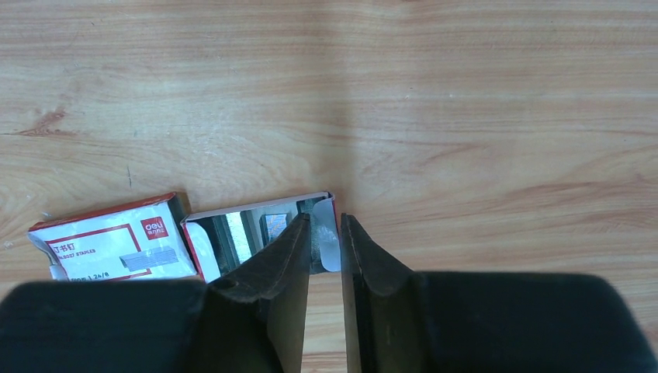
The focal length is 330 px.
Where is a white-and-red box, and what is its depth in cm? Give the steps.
Position in the image: (117, 242)
Endpoints: (51, 263), (181, 234)
Apparent size = sqrt((181 - 51)**2 + (263 - 234)**2) = 133 px
True size ~ 6.4 cm
Distance = focal length * true size / apparent size = 330 * 6.4 / 133 = 15.9 cm
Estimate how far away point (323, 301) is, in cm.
17.7
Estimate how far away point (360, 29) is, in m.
0.13
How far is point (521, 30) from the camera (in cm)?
13.5
